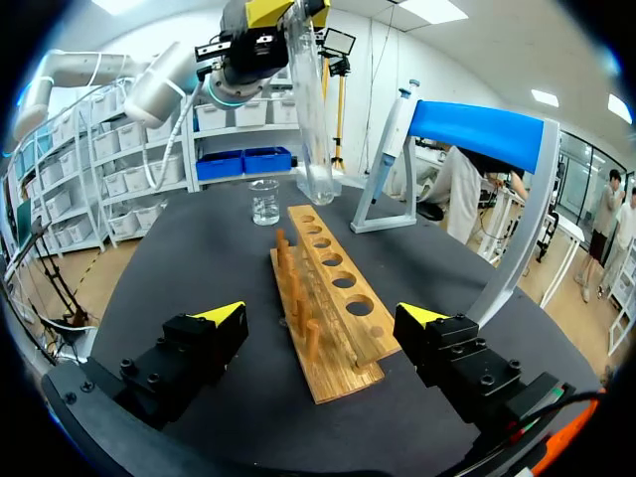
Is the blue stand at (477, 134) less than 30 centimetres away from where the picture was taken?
Yes.

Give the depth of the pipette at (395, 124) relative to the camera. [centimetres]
Roughly 28.6 centimetres.

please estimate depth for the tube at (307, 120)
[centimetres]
Roughly 13.1 centimetres.

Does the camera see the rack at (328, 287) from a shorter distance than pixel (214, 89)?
Yes.

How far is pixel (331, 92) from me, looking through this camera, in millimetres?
Roughly 1997 millimetres.

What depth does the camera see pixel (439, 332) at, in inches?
Roughly 2.5 inches.

